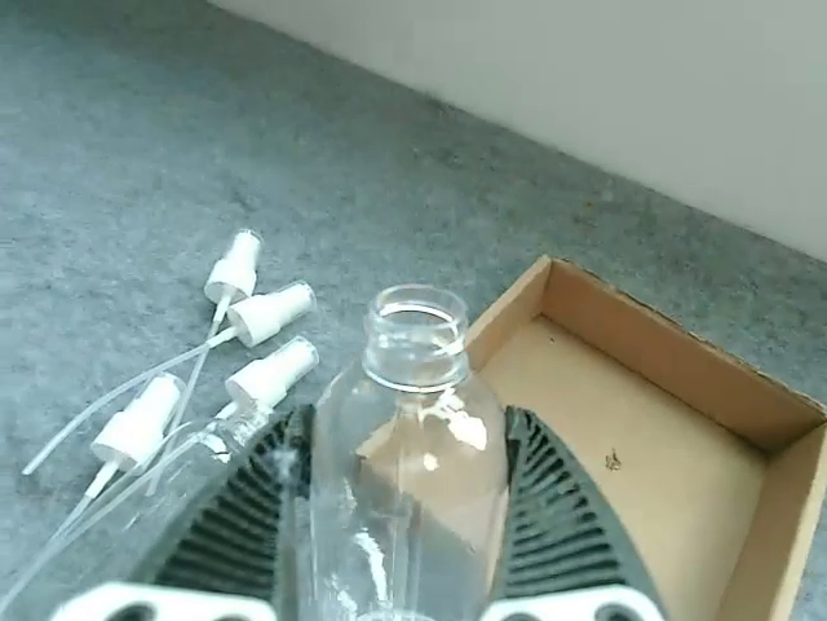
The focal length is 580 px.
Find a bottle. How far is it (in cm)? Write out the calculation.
Location: (408, 468)
Opposite edges: (313, 448), (505, 463)
Size in the image = √((505 − 313)² + (463 − 448)²) = 193 px
Physical size ≈ 3.7 cm
Distance = focal length × physical size ÷ size in the image = 580 × 3.7 ÷ 193 = 11.1 cm
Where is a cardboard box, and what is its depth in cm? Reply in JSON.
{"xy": [704, 453], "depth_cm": 28.6}
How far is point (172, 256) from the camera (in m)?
0.326
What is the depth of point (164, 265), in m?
0.321
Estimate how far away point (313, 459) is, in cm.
11.3
